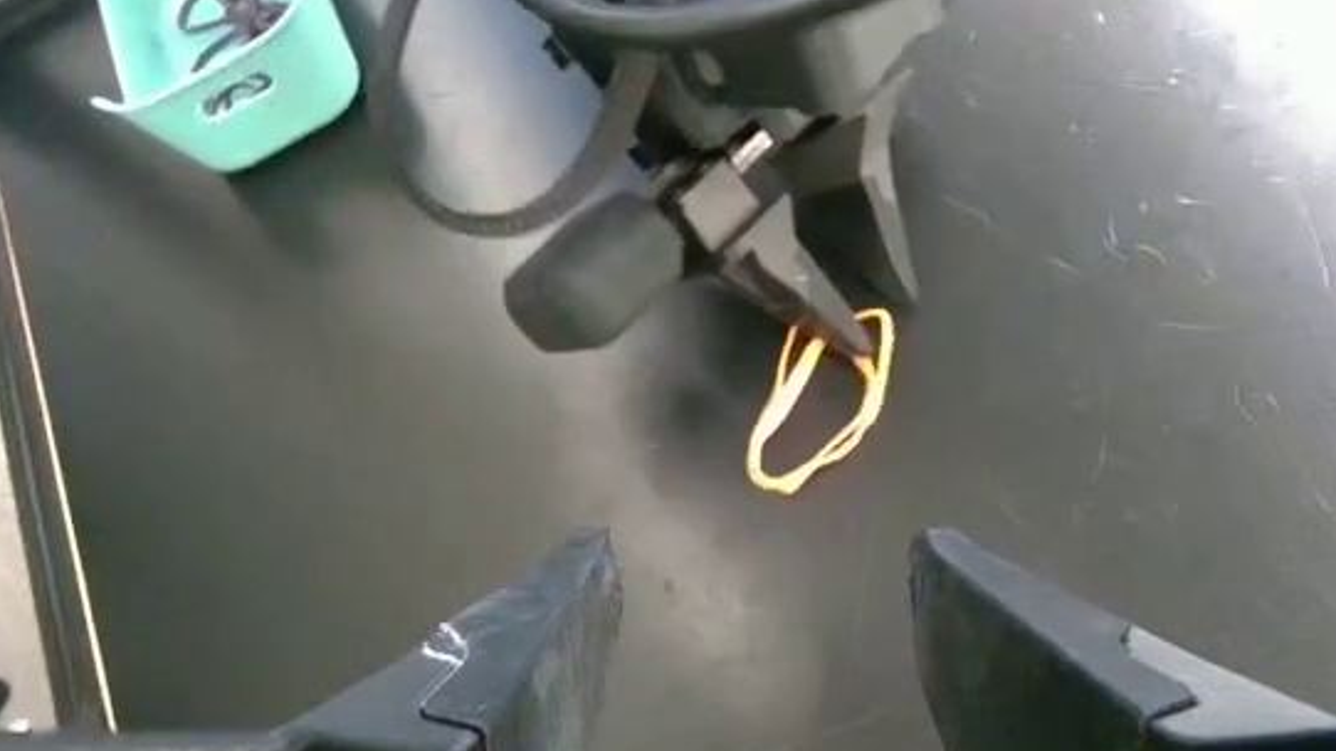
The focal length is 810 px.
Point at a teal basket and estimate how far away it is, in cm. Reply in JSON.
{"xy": [228, 112], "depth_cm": 34.3}
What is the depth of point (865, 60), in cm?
19.7
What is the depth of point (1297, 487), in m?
0.257
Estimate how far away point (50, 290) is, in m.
0.383
